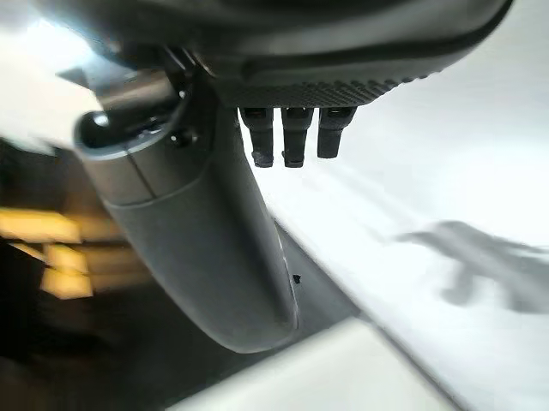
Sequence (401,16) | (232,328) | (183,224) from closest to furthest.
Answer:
(401,16), (183,224), (232,328)

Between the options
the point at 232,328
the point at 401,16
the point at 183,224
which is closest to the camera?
the point at 401,16

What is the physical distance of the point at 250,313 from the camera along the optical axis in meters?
0.093

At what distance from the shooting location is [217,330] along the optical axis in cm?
9.6

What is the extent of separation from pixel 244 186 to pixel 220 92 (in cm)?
2.5

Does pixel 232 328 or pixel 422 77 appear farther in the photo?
pixel 232 328

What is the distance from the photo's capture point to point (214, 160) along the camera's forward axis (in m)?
0.061

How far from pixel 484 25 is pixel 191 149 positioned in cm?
6.0

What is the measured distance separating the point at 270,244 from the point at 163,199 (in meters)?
0.041

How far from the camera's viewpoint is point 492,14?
0.150 ft

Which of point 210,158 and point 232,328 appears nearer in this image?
point 210,158

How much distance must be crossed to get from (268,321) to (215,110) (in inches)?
3.03

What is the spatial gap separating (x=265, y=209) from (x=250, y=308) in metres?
0.036

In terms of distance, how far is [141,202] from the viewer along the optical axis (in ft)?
0.197

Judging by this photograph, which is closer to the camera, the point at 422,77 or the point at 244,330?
the point at 422,77

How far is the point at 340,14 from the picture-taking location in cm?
4.3

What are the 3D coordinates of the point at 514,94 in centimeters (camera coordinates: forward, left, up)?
(25.7, -23.9, 12.0)

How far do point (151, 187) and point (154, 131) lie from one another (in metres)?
0.012

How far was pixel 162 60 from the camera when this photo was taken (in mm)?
51

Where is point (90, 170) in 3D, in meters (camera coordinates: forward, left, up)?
(0.057, 0.040, 0.010)

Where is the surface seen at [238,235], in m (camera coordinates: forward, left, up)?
(0.075, 0.010, -0.006)

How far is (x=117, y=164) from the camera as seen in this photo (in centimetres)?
5.4

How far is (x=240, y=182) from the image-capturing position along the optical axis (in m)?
0.072
